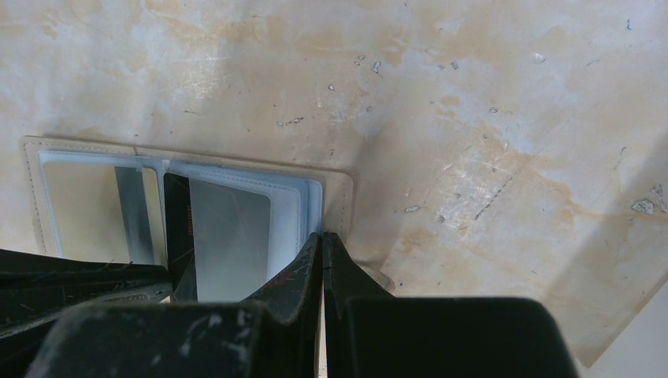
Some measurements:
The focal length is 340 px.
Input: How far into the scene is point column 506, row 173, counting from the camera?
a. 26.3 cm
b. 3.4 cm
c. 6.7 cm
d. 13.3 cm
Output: d.
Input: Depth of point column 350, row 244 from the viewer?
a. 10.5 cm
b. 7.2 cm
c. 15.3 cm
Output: c.
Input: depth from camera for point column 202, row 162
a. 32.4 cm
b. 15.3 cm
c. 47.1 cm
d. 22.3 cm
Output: b.
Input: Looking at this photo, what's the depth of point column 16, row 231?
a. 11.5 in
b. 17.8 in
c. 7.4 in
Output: c.
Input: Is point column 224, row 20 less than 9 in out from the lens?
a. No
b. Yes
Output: b.
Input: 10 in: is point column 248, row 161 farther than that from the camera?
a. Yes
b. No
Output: b.
